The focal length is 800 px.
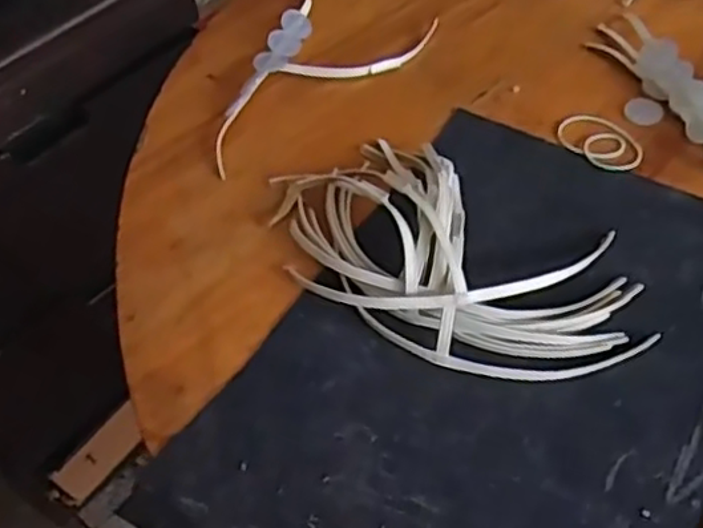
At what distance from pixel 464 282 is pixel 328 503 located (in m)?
0.134

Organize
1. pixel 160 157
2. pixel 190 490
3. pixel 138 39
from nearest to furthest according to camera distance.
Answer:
pixel 190 490 → pixel 160 157 → pixel 138 39

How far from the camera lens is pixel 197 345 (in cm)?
44.7

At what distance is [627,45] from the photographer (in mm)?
594

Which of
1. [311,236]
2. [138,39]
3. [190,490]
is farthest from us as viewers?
[138,39]

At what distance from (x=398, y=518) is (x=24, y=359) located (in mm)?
554

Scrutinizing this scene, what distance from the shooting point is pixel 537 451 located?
39.5cm

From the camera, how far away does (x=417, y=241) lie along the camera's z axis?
0.441 m

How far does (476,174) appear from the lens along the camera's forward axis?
0.510m

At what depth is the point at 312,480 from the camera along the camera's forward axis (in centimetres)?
39.2

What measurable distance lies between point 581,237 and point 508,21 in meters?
0.230

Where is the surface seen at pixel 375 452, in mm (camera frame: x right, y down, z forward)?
(12, 94, 399)

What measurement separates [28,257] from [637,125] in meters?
0.550

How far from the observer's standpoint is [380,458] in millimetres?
397

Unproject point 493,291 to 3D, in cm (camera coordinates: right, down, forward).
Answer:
(7.7, 1.5, 43.3)

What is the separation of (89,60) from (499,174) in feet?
1.291

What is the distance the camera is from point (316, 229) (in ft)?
1.616

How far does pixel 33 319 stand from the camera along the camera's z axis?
794mm

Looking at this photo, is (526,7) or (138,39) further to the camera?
(138,39)

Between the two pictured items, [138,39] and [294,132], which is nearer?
[294,132]

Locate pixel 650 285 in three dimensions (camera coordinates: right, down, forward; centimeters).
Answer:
(16.8, 1.2, 45.1)

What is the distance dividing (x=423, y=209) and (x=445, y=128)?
0.123 metres

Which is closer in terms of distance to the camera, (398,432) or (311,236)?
(398,432)
